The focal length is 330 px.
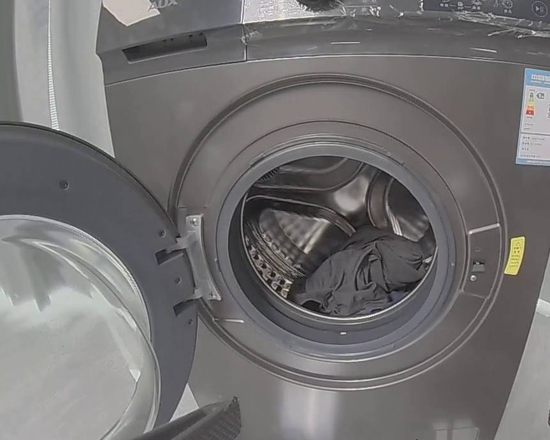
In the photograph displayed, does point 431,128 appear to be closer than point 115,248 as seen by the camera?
Yes

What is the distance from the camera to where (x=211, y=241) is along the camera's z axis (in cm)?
47.4

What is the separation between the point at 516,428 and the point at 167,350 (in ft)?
2.358

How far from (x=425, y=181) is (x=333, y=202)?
35.3 cm

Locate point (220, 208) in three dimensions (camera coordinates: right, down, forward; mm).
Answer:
(-71, -15, 445)

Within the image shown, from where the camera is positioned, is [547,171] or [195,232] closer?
[547,171]

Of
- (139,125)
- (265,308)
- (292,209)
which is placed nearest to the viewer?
(139,125)

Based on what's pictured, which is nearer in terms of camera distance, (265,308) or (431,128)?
(431,128)

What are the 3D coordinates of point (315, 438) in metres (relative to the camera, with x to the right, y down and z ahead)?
(0.054, 0.420, 0.569)

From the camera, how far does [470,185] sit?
0.338 metres

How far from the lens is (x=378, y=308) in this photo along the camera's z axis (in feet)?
1.745

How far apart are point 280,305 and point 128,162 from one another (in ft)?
1.034

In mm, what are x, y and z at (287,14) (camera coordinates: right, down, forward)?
(1, -214, 324)

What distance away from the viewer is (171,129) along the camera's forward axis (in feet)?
1.397

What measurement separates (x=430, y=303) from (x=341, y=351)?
0.521 feet

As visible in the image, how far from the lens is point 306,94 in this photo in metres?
0.365

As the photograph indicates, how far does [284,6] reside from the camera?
1.060ft

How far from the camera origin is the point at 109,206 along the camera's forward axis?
1.222 feet

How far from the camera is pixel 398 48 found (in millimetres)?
305

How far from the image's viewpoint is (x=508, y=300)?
1.184ft

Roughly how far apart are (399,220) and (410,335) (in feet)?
0.926

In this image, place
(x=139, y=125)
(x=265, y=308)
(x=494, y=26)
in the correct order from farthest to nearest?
1. (x=265, y=308)
2. (x=139, y=125)
3. (x=494, y=26)

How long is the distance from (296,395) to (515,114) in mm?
537
